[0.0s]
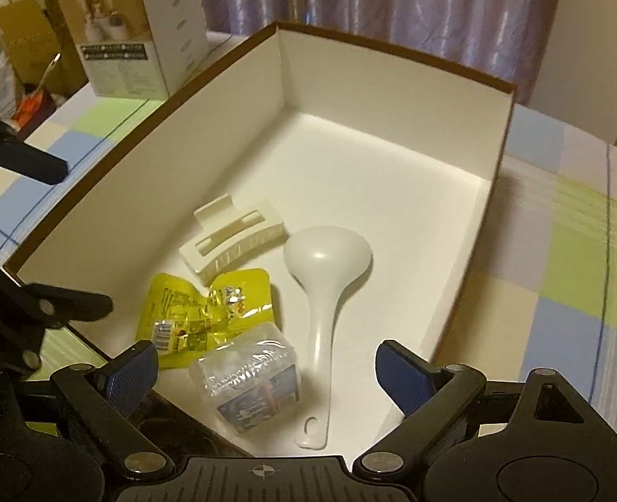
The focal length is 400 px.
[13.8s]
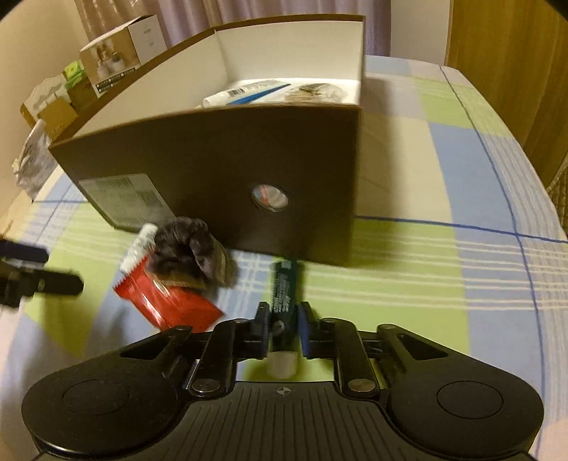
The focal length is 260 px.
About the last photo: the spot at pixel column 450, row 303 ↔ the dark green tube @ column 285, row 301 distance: 4.6 inches
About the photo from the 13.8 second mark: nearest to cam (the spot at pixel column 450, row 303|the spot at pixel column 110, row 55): The spot at pixel column 450, row 303
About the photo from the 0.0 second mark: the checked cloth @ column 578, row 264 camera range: 12.9 inches
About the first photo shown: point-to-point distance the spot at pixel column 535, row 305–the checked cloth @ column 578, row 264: 3.0 inches
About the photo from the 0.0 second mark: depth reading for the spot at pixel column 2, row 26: 31.5 inches
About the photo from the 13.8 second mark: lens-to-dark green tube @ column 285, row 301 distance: 5.4 inches
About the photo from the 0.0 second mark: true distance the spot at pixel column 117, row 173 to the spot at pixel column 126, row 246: 2.5 inches
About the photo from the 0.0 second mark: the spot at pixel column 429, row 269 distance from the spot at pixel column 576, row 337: 5.9 inches
